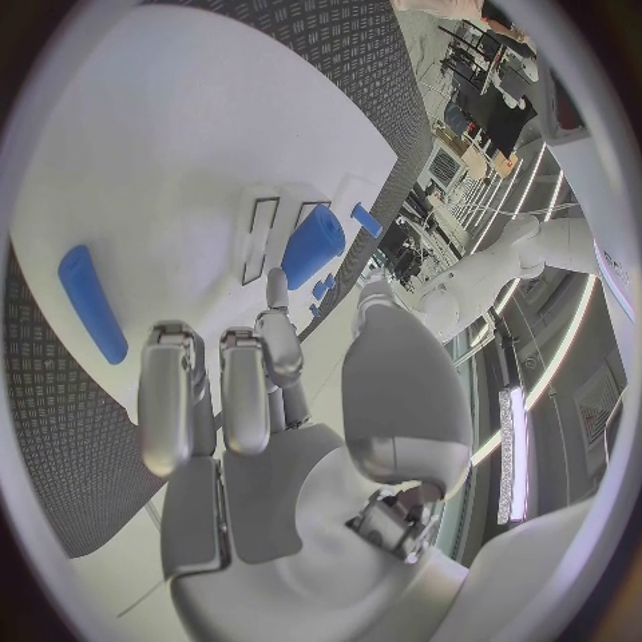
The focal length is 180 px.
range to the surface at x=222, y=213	9.1cm
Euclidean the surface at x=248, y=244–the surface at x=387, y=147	21.9cm
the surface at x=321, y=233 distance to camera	11.8cm
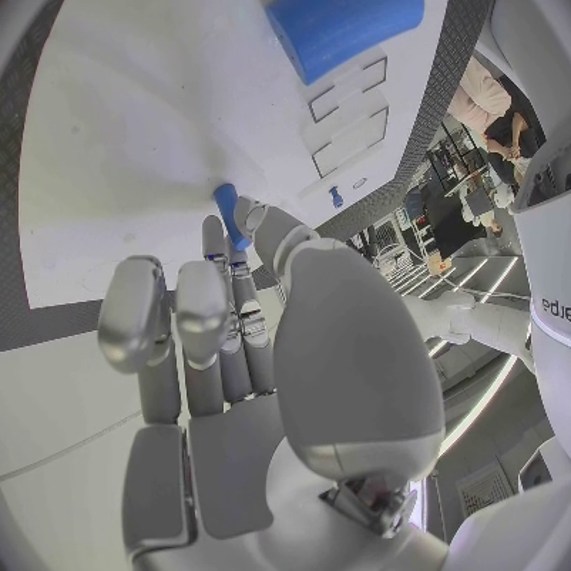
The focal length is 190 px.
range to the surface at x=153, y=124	7.2cm
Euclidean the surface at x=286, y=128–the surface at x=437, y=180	288.7cm
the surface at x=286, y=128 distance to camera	12.1cm
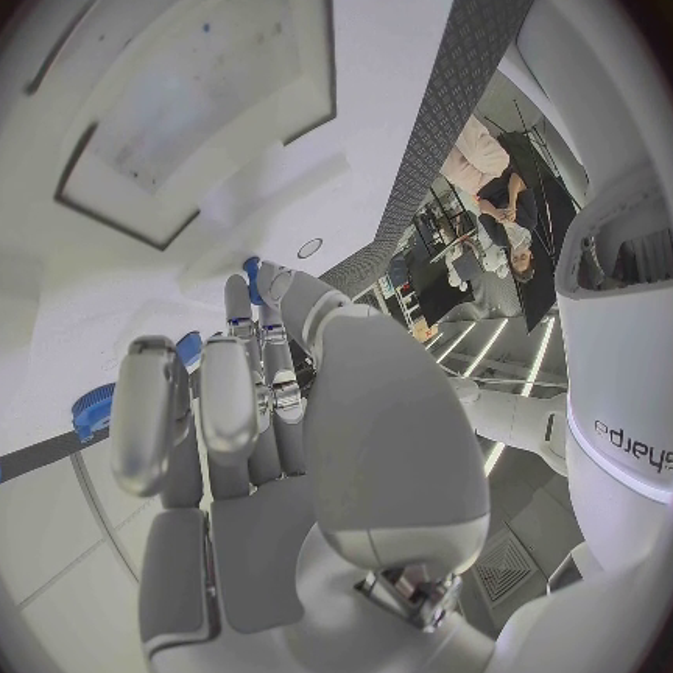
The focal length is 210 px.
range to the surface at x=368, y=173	12.5cm
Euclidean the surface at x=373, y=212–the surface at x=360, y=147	9.0cm
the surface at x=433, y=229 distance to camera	243.7cm
